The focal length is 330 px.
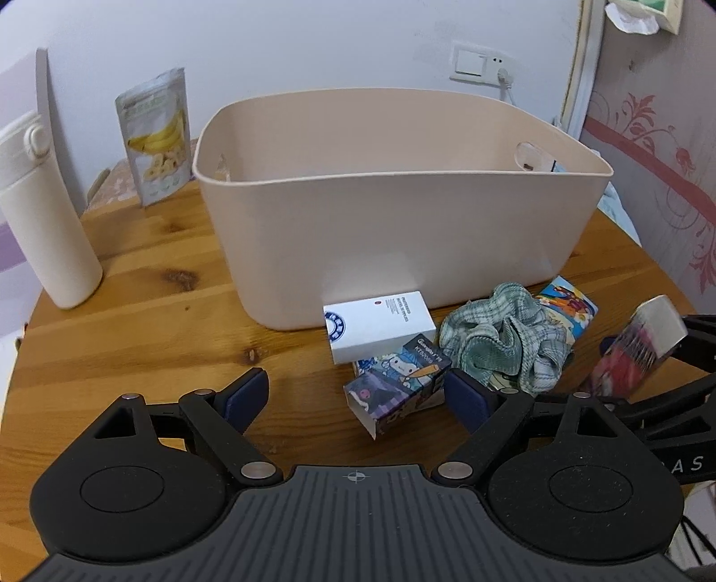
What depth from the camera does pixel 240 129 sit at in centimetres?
26.6

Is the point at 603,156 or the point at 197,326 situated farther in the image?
the point at 603,156

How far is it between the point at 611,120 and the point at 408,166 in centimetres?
69.2

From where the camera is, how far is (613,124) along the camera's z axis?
57.3 centimetres

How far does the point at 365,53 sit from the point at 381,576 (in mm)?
672

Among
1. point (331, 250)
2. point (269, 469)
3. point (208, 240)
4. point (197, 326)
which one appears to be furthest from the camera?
point (208, 240)

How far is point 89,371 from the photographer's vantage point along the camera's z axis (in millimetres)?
187

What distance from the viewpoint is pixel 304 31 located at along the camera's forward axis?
1.452 ft

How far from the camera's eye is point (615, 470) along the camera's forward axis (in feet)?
0.155

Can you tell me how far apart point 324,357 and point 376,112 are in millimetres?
245

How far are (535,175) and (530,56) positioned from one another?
718 mm

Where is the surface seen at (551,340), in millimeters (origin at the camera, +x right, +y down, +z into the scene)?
(112, 28, 167)

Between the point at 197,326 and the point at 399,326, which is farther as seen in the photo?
the point at 197,326

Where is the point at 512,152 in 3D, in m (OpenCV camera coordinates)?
(0.168, -0.151, 0.310)

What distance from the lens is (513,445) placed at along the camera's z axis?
0.243ft

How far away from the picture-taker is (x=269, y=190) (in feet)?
0.435

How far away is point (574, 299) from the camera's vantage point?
0.222 metres

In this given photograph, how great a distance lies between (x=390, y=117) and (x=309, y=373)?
262 millimetres

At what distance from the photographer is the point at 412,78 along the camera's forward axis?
56.0cm

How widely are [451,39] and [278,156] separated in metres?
0.506

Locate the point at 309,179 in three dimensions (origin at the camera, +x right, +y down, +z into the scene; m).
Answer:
(-0.019, -0.047, 0.132)

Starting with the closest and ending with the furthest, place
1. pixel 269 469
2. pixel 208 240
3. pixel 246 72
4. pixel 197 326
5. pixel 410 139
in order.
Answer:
pixel 269 469
pixel 197 326
pixel 208 240
pixel 410 139
pixel 246 72

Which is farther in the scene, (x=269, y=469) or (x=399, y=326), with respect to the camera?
(x=399, y=326)
